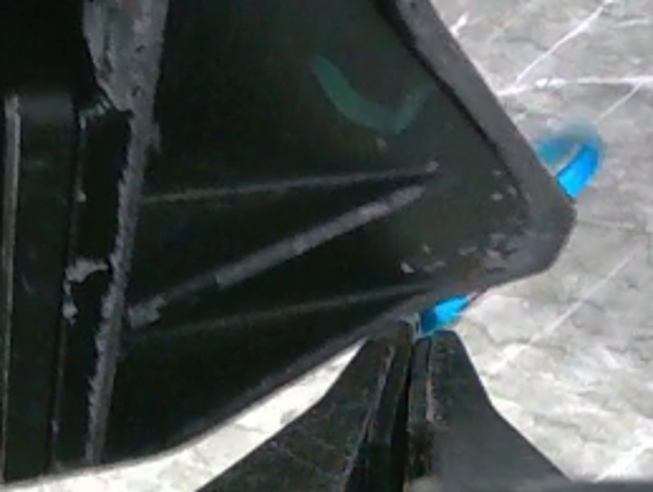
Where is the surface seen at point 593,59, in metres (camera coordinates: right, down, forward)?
(0.078, -0.055, 0.282)

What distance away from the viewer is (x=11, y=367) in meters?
0.10

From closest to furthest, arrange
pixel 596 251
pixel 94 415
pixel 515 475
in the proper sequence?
pixel 515 475 → pixel 94 415 → pixel 596 251

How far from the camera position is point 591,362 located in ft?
0.84

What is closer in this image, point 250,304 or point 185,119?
point 185,119

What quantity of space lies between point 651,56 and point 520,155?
0.16 meters

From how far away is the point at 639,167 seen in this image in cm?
27.0

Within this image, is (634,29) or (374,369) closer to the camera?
(374,369)

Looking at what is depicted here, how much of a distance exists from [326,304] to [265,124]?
32mm

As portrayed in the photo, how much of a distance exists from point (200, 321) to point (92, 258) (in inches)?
1.05

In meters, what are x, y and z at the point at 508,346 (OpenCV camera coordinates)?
(0.049, 0.027, 0.263)

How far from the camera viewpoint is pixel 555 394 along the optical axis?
0.842 ft

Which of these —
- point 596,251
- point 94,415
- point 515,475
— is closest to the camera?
point 515,475

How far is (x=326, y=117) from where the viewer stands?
11.5 cm

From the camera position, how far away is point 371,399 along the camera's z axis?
0.368ft

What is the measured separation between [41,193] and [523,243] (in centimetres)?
8.1

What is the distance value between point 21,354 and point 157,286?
0.062 feet

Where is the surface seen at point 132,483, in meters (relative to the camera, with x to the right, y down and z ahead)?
(-0.050, 0.062, 0.271)

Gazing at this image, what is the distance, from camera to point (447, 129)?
127mm

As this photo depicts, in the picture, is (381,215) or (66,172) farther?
(381,215)

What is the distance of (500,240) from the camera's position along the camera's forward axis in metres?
0.15

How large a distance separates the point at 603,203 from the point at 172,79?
19.3 centimetres

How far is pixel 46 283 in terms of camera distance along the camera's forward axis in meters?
0.10
